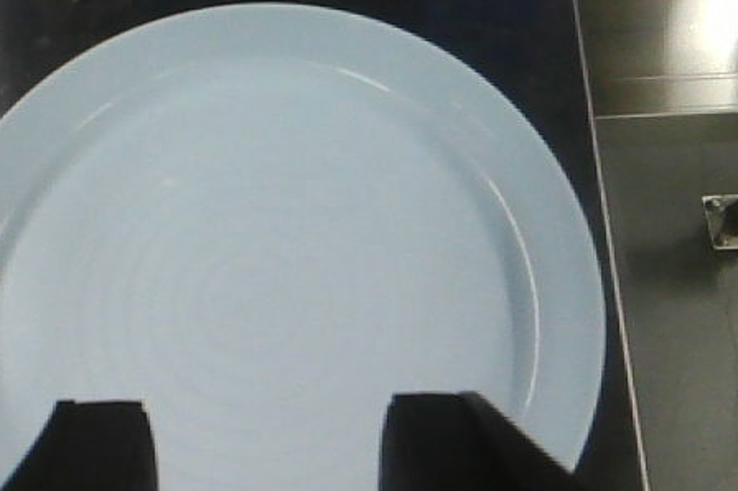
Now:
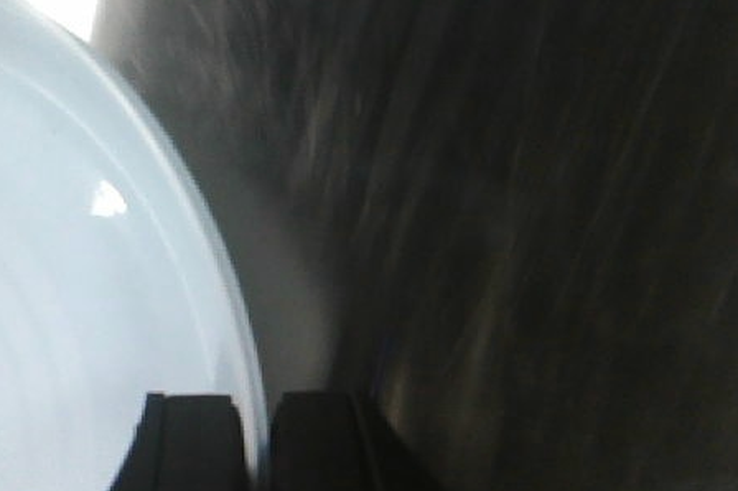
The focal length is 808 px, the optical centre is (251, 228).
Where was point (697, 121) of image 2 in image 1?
[8, 33]
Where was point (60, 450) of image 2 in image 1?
out of view
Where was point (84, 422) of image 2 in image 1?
out of view
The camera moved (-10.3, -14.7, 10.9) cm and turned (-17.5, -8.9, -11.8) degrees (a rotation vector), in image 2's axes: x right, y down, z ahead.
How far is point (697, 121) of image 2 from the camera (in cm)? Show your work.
Same point in image 1: (8, 33)
Lens distortion: small
With the camera's turn undone = (8, 33) rotated by (17.5, 8.9, 11.8) degrees = (192, -286)
Shift in x = 192 − 697 = -505 px
Pixels from centre = 192 − 251 = -59 px
Depth = (focal length × move right − pixels from centre × move ahead) ÷ shift = (808 × (-10.3) − (-59) × 10.9) ÷ (-505) = (-8322.4 − (-643.1)) ÷ (-505) = -7679.3 ÷ (-505) = 15.2 cm
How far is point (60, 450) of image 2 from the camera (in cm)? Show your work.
Same point in image 1: out of view, so can't triangulate
Depth ≈ 14.4 cm
